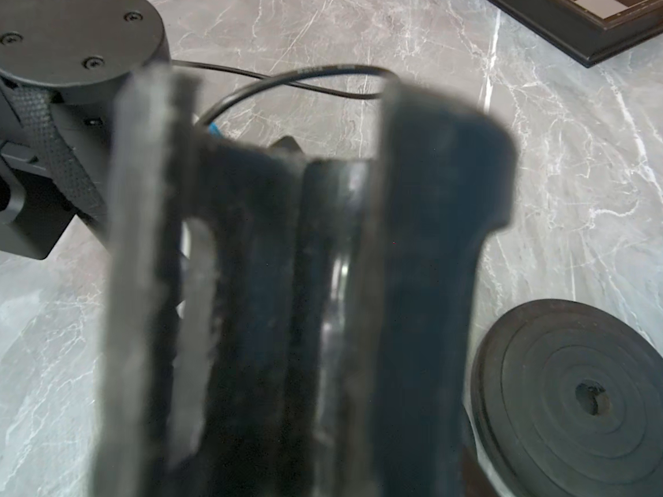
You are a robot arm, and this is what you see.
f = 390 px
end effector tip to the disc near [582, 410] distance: 16.0cm
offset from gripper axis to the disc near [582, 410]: 11.5cm to the right and 8.5cm down
